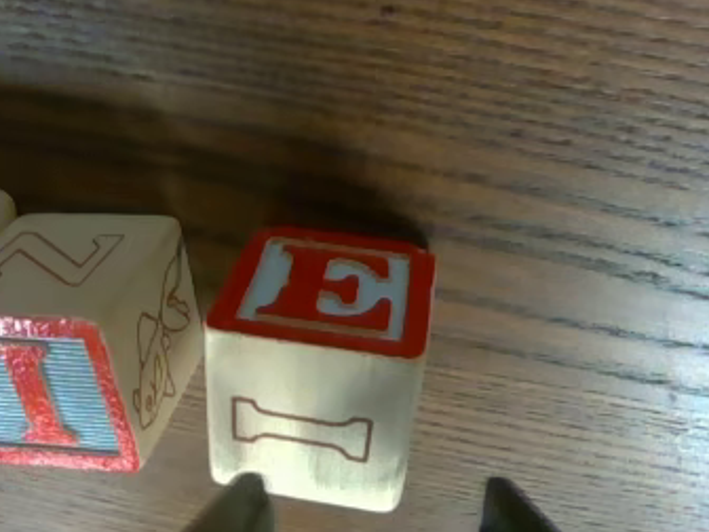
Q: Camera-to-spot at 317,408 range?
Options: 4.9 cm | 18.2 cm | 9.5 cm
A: 9.5 cm
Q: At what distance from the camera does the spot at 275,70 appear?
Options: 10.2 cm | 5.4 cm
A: 10.2 cm
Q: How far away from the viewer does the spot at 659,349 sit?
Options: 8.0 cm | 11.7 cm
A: 11.7 cm
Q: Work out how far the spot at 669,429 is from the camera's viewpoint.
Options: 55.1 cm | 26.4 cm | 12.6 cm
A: 12.6 cm
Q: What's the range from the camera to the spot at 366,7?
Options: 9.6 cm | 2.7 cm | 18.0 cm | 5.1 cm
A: 9.6 cm
